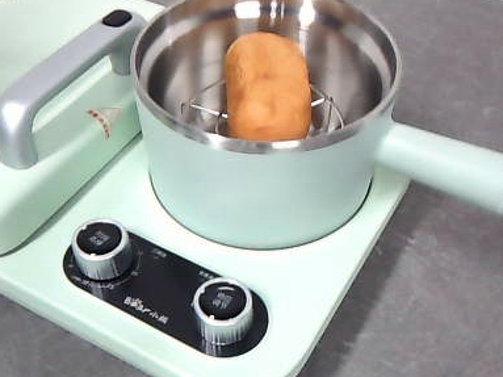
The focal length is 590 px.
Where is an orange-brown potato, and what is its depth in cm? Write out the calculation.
Position in the image: (267, 72)
Edges: (226, 88), (307, 84)
Size in the image = √((307 − 226)² + (88 − 84)²) = 81 px
True size ≈ 4.9 cm
Depth = focal length × true size / size in the image = 590 × 4.9 / 81 = 35.7 cm
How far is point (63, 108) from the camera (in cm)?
38.0
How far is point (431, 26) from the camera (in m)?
0.621
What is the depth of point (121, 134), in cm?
41.2
